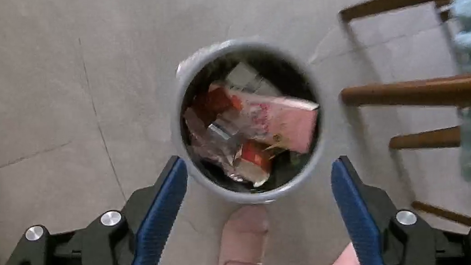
Planning a pinch grasp: is the round grey trash bin at (x=211, y=63) narrower than the 130 mm finger gap?
Nope
What depth does the camera see the round grey trash bin at (x=211, y=63) at in mm? No need to be exact. Use a full sentence.
Seen from the camera, the round grey trash bin at (x=211, y=63) lies at a depth of 408 mm.
